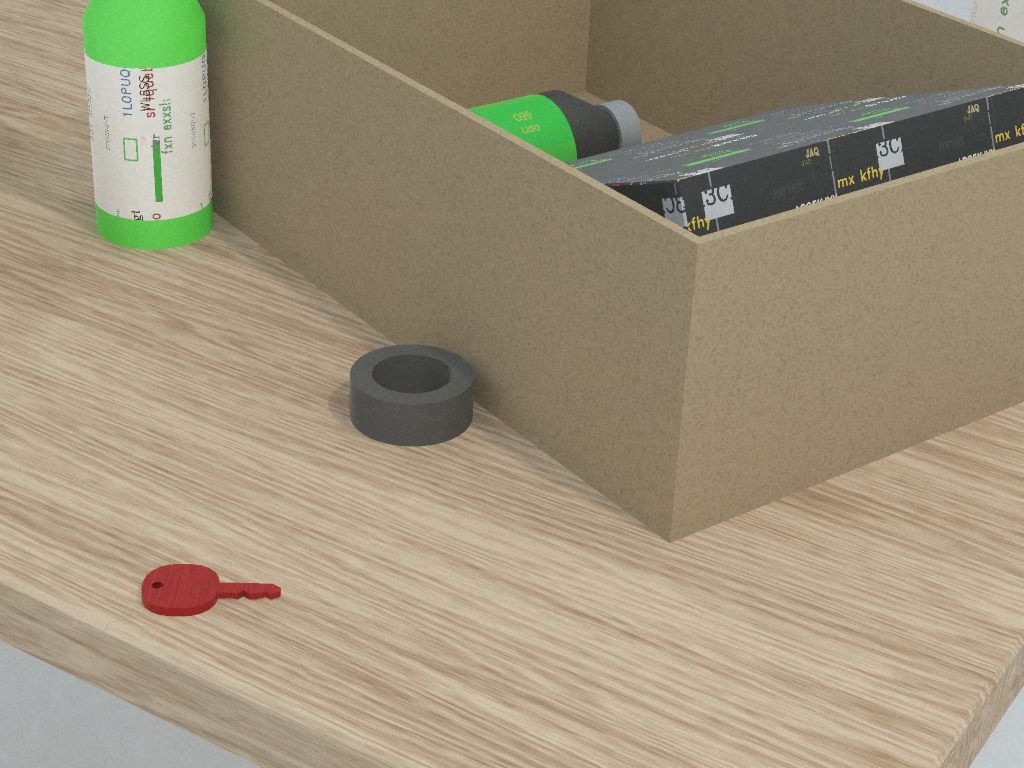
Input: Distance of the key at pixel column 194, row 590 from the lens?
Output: 65.9 cm
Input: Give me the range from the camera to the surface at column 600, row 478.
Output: 72.8 cm
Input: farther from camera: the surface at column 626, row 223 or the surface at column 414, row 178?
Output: the surface at column 414, row 178
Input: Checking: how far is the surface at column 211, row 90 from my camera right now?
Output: 90.7 cm
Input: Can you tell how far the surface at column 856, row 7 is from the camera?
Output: 90.9 cm
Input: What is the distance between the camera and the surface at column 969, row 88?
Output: 86.5 cm
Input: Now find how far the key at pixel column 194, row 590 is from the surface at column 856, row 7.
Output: 44.4 cm
